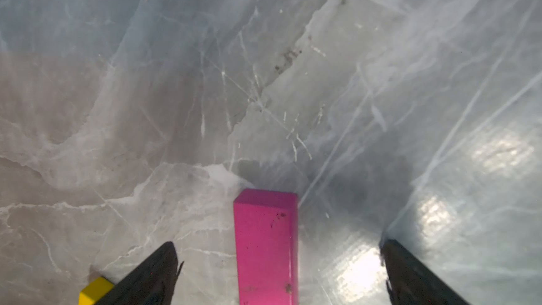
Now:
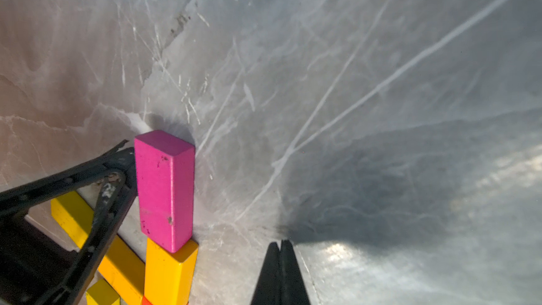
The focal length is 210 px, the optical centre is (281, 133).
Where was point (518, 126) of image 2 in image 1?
out of view
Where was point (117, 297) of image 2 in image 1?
out of view
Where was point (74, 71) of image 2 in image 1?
[126, 133]
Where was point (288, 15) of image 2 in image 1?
[423, 33]
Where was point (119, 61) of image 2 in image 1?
[198, 110]
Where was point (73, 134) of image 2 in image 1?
[114, 208]
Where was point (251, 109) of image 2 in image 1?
[381, 130]
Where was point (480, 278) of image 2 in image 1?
out of view
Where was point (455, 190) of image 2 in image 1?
out of view
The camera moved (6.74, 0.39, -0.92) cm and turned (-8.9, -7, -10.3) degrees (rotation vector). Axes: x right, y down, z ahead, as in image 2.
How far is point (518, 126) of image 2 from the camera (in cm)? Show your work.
Match in image 1: out of view, so can't triangulate
Estimated depth ≈ 5.8 cm
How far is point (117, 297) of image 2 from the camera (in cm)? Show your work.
Match in image 1: out of view, so can't triangulate
Estimated depth ≈ 21.3 cm
